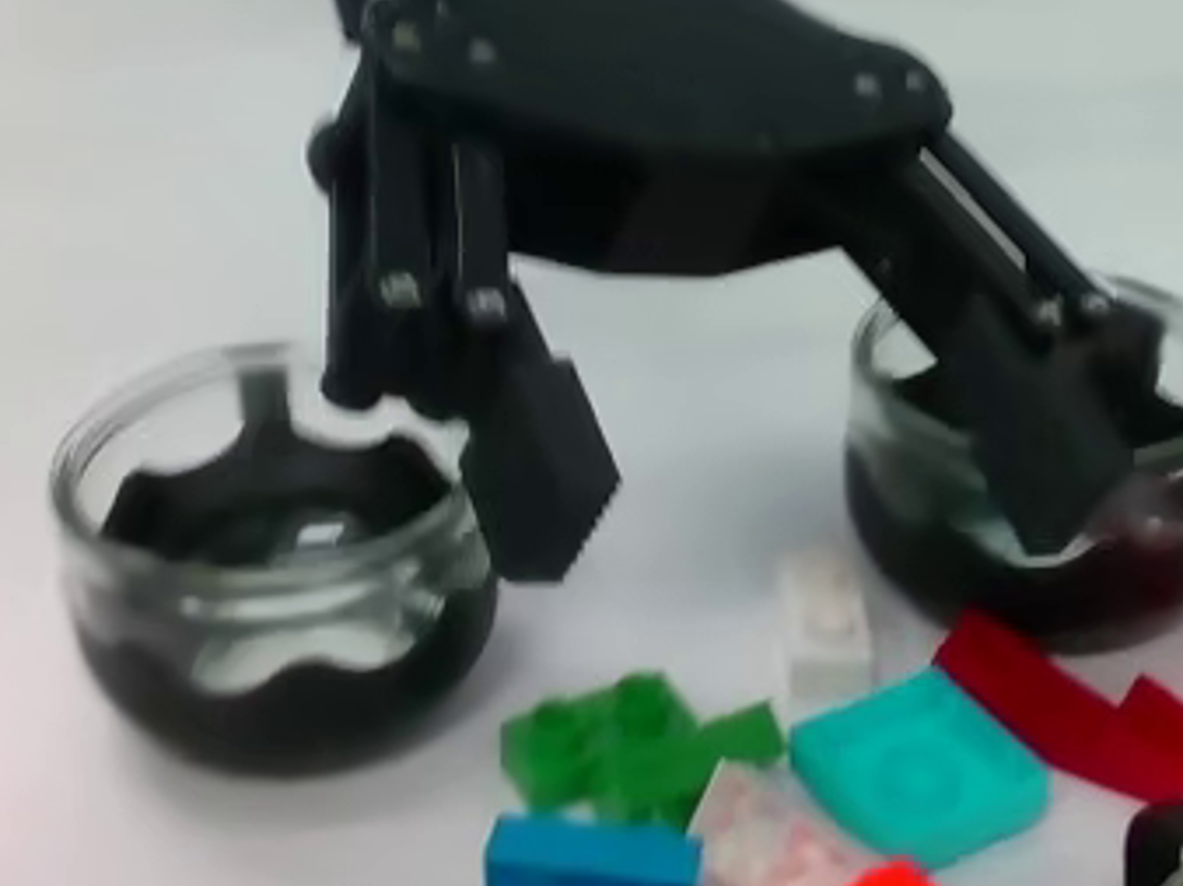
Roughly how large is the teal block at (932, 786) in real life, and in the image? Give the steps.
Physical size ≈ 3.3 cm
Opposite edges: (851, 704), (989, 843)
Size in pixels = √((989 - 851)² + (843 - 704)²) = 196 px
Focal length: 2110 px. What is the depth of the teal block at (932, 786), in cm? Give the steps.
Depth = focal length · physical size / size in pixels = 2110 · 3.3 / 196 = 35.5 cm
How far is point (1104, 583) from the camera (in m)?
0.384
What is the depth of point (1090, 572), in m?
0.383
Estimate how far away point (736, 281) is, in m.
0.520
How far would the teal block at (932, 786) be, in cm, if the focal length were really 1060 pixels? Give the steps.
Depth = focal length · physical size / size in pixels = 1060 · 3.3 / 196 = 17.8 cm
